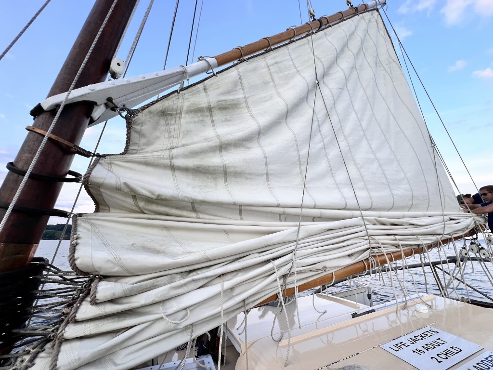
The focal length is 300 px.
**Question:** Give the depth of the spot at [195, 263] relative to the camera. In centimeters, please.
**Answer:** about 148.5 centimeters

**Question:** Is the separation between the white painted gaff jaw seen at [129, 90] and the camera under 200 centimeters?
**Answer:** yes

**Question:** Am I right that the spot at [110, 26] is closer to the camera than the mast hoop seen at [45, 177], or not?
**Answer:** no

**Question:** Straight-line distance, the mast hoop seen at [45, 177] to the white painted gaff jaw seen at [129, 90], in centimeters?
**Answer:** about 64.6 centimeters

